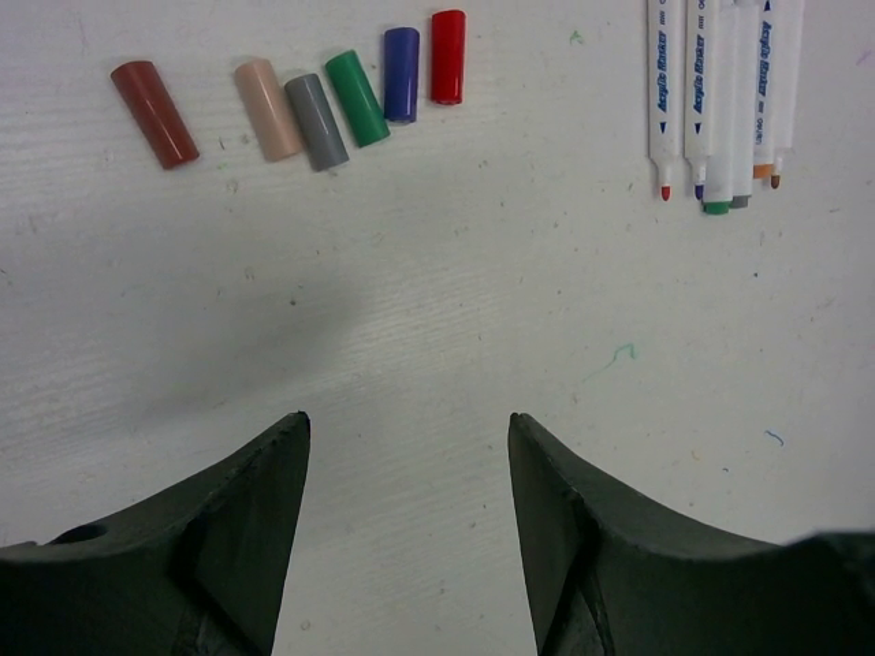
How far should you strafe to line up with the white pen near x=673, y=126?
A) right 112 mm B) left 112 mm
A) right 112 mm
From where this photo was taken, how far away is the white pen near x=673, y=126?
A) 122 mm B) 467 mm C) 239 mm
C) 239 mm
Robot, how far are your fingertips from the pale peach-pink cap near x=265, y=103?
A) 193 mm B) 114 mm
B) 114 mm
